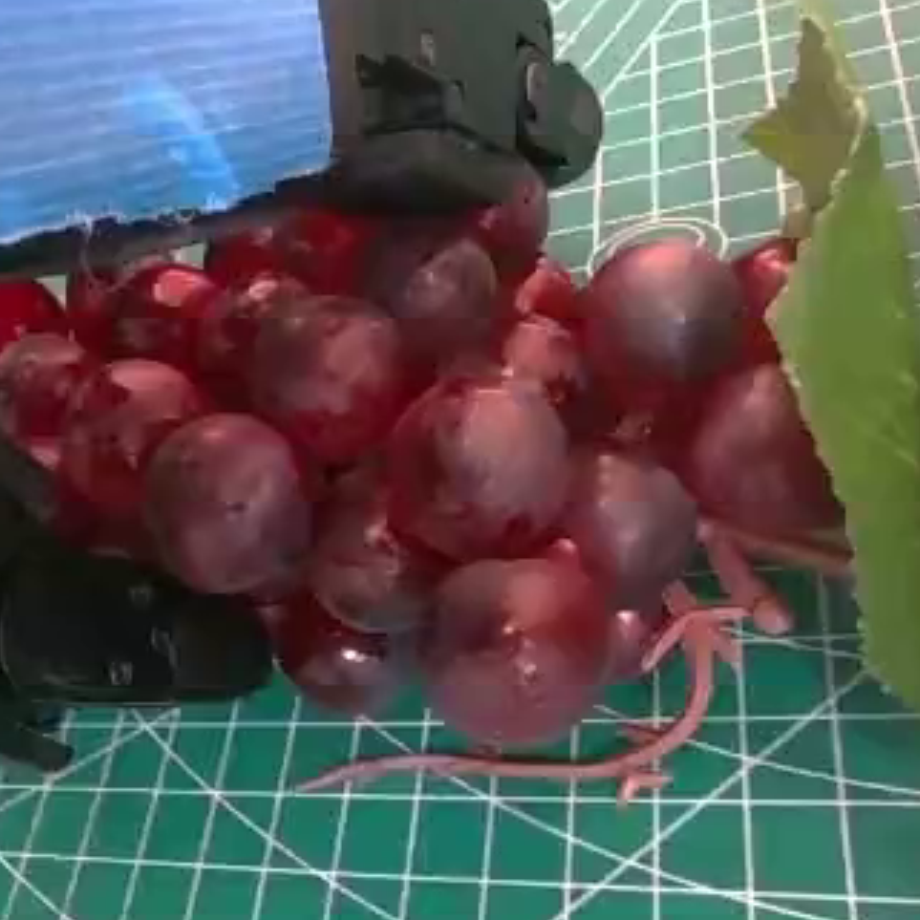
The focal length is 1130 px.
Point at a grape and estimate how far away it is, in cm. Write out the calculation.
Pixel: (434, 442)
Edge pixels: (389, 478), (571, 455)
Apparent span = √((571 - 389)² + (478 - 455)²) = 183 px
True span ≈ 1.7 cm
Distance from the camera = focal length · true span / apparent span = 1130 · 1.7 / 183 = 10.5 cm
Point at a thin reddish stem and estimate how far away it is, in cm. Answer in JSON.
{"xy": [660, 746], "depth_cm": 12.9}
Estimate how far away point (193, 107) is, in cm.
6.8
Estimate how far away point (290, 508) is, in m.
0.100
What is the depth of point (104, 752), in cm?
16.3
